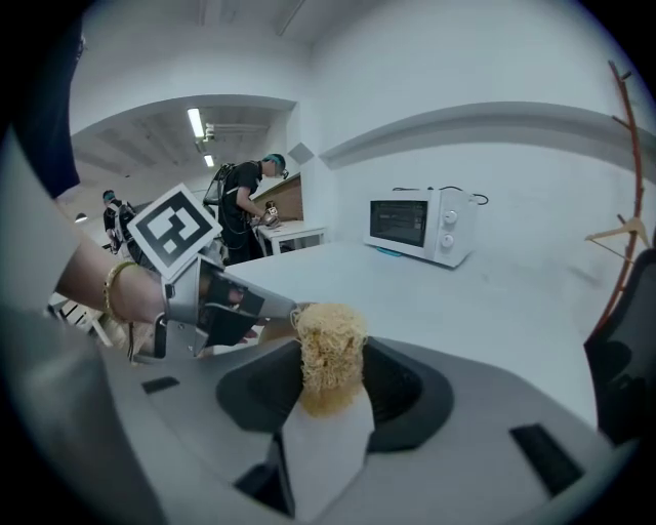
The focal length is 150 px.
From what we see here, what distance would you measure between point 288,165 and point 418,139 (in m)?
2.094

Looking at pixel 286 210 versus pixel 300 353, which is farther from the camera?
pixel 286 210

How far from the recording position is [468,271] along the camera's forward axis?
427 mm

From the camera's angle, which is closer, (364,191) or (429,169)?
(429,169)

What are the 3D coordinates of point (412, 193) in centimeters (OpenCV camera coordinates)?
(28.3, -24.2, 48.8)

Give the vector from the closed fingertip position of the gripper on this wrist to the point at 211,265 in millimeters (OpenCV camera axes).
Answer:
(-99, -50, 9)

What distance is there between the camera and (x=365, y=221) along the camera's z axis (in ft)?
2.340

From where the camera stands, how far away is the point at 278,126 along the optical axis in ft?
7.482

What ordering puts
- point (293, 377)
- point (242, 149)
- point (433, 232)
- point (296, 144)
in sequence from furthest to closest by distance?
point (242, 149) → point (296, 144) → point (433, 232) → point (293, 377)

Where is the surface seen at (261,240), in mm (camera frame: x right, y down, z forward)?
(-899, -267, 1859)

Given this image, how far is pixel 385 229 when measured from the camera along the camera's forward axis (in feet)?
2.060

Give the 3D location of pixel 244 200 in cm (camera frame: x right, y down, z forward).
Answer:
(-71.7, -49.7, 111.5)

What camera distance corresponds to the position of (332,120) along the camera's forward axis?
1.145 metres

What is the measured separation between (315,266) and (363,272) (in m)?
0.173

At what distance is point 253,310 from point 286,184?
309.3 cm

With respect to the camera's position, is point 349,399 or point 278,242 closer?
point 349,399

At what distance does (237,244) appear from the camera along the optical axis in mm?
1259

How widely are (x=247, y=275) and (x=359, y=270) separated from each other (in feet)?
1.250

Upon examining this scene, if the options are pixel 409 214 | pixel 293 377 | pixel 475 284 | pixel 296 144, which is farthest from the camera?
pixel 296 144

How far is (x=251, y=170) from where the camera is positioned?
1135 mm

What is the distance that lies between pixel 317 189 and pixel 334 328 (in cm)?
167.7

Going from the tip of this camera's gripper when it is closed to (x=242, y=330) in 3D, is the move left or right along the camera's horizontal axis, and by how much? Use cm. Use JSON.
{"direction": "left", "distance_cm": 10.2}

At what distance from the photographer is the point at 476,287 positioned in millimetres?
335

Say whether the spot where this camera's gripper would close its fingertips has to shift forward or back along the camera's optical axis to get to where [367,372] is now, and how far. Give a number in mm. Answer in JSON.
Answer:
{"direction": "back", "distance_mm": 19}

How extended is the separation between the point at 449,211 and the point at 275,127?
354.6 cm

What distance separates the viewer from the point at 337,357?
9.0cm

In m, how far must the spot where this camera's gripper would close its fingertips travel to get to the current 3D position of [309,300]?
0.253
